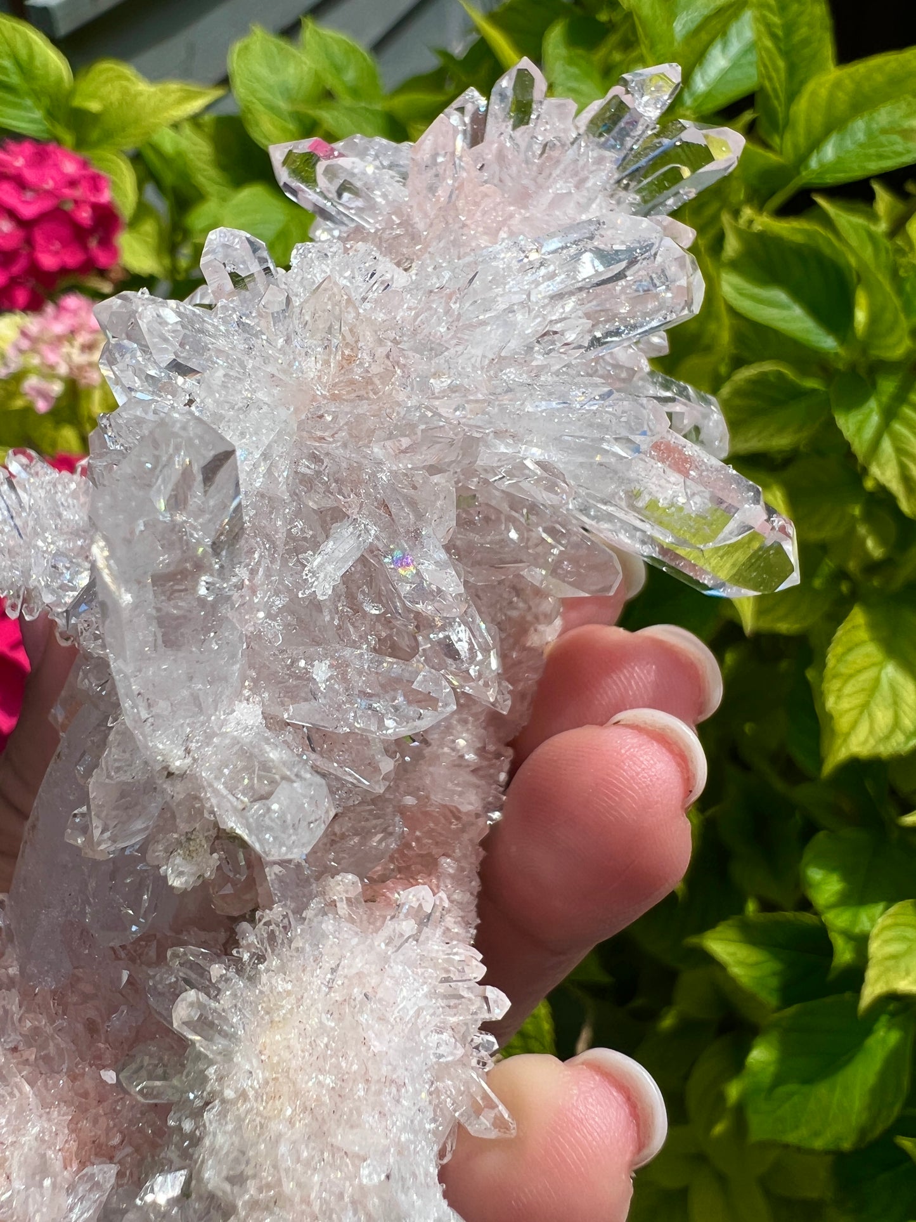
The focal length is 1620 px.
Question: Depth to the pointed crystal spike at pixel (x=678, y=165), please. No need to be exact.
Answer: Maybe 0.16 metres.

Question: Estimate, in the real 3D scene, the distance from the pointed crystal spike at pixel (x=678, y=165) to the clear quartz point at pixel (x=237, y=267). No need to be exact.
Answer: They're about 0.04 metres apart.

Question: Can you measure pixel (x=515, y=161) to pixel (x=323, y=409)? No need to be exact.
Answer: Roughly 0.03 metres in a straight line.

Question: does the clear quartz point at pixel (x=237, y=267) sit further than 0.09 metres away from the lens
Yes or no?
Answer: Yes.

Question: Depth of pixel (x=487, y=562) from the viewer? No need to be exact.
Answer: I'd say 0.16 metres.

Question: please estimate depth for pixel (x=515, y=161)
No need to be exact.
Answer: Approximately 0.16 metres.

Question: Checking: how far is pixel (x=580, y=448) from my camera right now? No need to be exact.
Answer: 0.15 metres or so.

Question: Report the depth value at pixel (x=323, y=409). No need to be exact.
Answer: Roughly 0.14 metres from the viewpoint.

